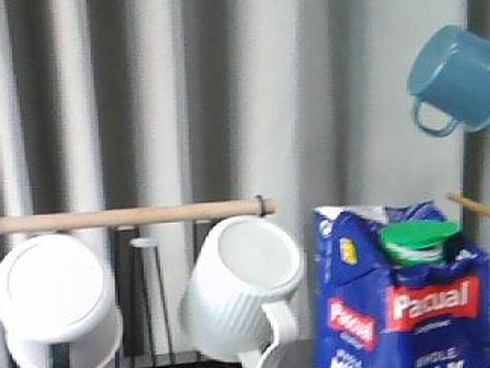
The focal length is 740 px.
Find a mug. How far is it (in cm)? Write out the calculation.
Pixel: (236, 317)
Endpoints: (222, 361), (275, 225)
Size in the image = sqrt((275 - 222)^2 + (361 - 225)^2) = 146 px
True size ≈ 11.5 cm
Distance = focal length * true size / size in the image = 740 * 11.5 / 146 = 58.3 cm
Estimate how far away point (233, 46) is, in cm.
72.1
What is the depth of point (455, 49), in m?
0.629
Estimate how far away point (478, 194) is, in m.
0.799
